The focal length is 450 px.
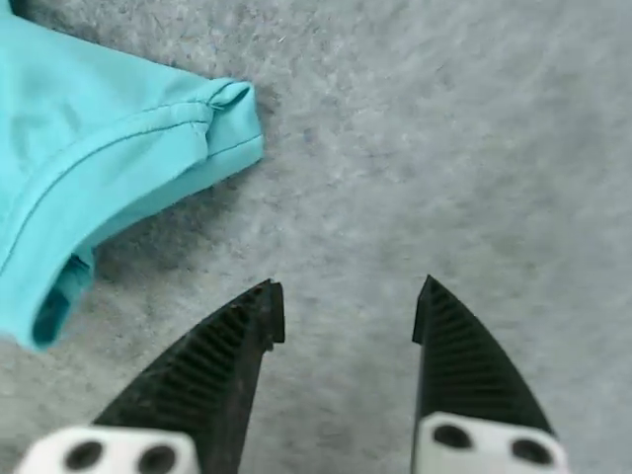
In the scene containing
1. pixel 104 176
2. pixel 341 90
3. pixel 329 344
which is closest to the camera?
pixel 104 176

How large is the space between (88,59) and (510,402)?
16.6 cm

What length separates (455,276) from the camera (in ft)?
0.78

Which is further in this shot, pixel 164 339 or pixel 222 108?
pixel 164 339

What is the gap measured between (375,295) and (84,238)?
0.456ft

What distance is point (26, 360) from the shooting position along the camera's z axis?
0.21m

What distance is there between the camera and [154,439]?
0.08 metres

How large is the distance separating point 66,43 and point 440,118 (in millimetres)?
158

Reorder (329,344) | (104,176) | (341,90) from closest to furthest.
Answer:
(104,176) → (341,90) → (329,344)

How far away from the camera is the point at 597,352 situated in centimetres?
27.5

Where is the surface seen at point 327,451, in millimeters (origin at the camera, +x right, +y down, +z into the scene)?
(10, 124, 254)

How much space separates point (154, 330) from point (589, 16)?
0.840 feet

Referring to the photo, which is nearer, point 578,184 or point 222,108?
point 222,108

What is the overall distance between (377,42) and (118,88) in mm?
109

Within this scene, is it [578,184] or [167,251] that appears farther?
[578,184]

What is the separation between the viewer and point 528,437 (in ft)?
0.25

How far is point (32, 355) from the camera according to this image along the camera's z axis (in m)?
0.21

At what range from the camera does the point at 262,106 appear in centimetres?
19.5

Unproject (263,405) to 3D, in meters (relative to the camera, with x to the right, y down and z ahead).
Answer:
(-0.025, 0.092, 0.237)

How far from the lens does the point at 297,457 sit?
251 mm

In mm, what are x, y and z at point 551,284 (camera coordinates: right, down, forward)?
(135, 30, 253)

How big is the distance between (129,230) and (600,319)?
26.7 centimetres

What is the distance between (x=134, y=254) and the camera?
0.20 meters
